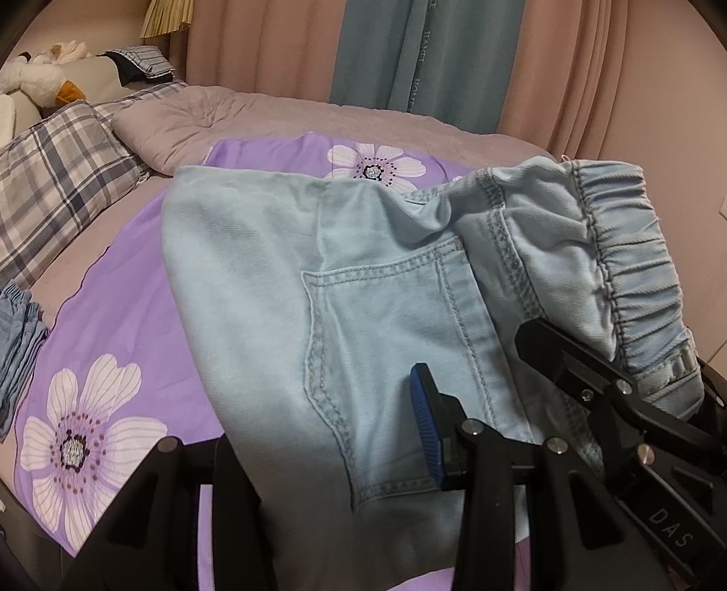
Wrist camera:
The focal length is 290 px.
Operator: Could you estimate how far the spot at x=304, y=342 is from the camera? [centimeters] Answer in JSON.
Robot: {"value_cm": 9.7}
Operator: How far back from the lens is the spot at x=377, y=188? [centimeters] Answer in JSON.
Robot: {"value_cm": 14.2}
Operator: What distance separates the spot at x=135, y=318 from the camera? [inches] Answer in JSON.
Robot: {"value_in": 11.4}
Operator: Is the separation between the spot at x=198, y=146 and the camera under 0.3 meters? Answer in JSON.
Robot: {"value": false}
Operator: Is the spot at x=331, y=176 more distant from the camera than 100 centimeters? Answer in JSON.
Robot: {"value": false}
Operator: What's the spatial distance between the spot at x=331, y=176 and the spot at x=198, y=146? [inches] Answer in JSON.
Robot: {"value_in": 14.9}
